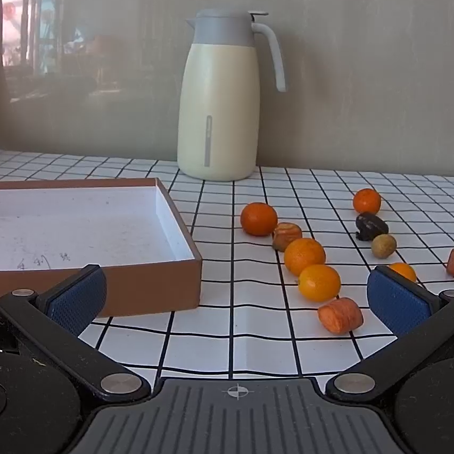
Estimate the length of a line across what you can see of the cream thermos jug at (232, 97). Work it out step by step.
Physical size: about 26.9 cm
Opposite edges: (225, 180), (241, 10)
Apparent size = sqrt((241 - 225)^2 + (180 - 10)^2) = 171 px
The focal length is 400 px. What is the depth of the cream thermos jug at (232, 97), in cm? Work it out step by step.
Depth = focal length * physical size / apparent size = 400 * 26.9 / 171 = 62.9 cm
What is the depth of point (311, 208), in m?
0.554
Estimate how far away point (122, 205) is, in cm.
47.3
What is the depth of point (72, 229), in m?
0.420
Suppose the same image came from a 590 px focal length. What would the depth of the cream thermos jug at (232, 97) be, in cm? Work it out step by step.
Depth = focal length * physical size / apparent size = 590 * 26.9 / 171 = 92.8 cm
